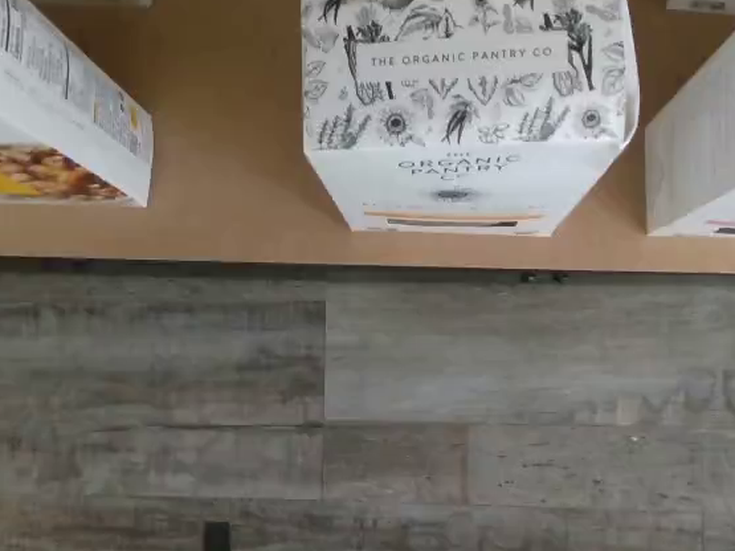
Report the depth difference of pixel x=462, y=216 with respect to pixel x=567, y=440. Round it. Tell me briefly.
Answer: That's about -4 inches.
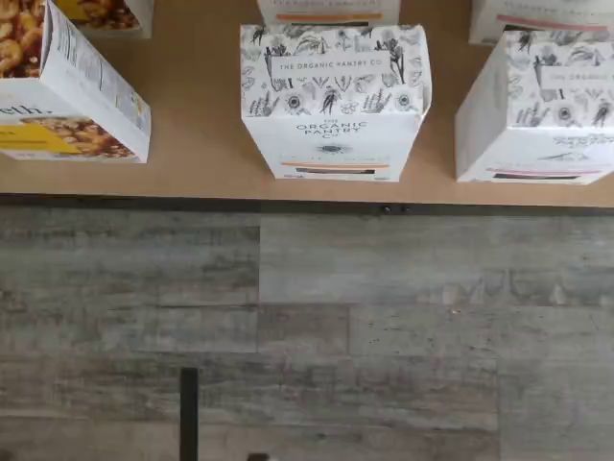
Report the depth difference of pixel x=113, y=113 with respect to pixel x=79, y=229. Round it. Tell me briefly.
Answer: That's about -6 inches.
